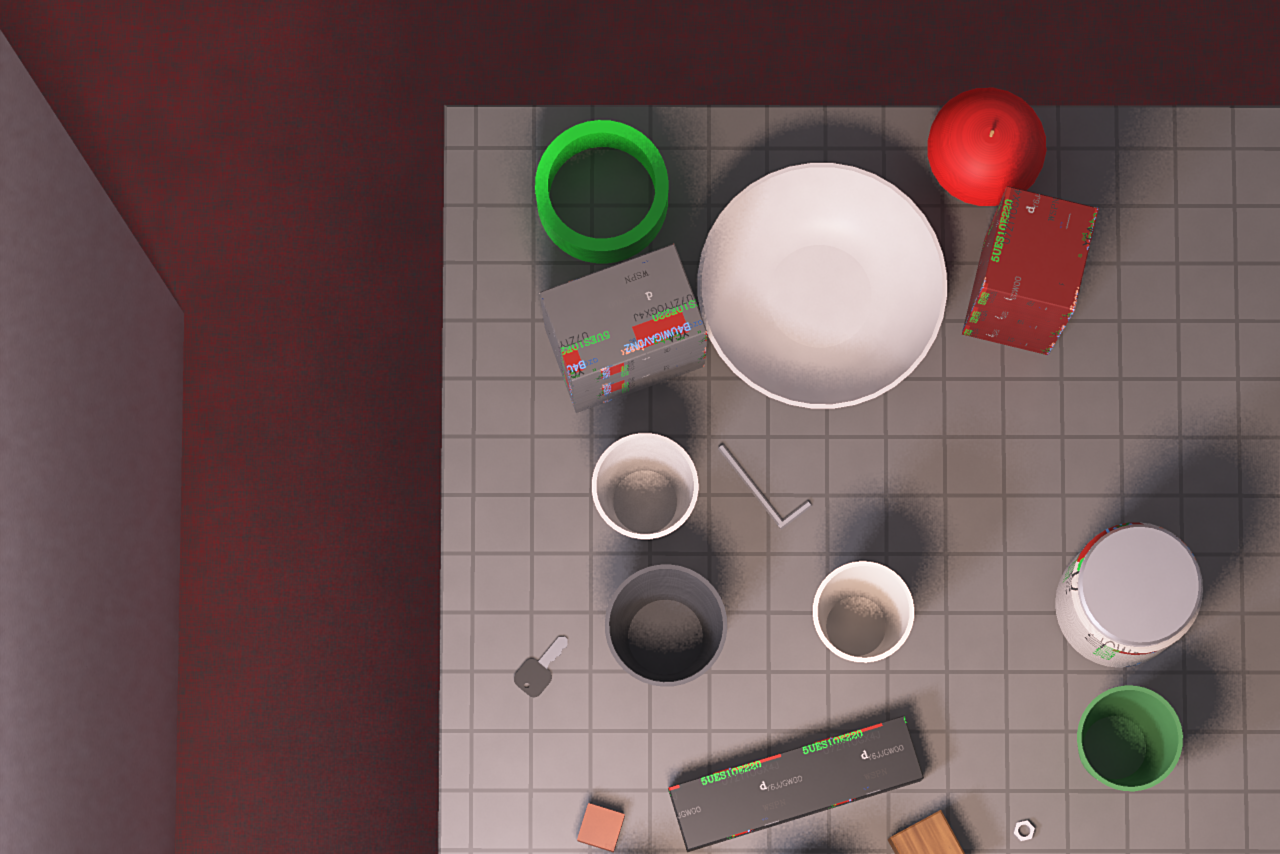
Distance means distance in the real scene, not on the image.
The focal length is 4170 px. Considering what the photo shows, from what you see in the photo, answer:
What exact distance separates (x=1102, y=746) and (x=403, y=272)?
1.204 metres

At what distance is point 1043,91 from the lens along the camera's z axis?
3.942 meters

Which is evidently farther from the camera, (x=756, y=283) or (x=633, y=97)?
(x=633, y=97)

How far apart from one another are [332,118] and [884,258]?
43.40 inches

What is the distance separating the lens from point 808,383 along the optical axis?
2.932 metres

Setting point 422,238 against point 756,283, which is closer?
point 756,283

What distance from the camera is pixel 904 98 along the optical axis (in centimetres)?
394.1

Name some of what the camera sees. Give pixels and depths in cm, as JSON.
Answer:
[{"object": "cube", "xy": [601, 827], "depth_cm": 288.0}, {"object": "box", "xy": [1030, 270], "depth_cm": 277.1}]

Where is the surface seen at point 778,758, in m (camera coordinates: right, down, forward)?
(0.096, 0.229, 2.875)

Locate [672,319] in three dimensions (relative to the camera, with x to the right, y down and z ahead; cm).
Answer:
(2.2, -7.2, 280.6)

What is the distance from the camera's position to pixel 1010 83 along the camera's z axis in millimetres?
3943

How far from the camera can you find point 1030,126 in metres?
2.909

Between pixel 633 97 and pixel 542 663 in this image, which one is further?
pixel 633 97

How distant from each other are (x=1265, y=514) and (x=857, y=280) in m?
0.332

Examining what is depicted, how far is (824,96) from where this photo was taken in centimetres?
394.2

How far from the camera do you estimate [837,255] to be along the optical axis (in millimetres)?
2960

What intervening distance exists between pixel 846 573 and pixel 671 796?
198 mm

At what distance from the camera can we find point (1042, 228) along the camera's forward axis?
277.6cm
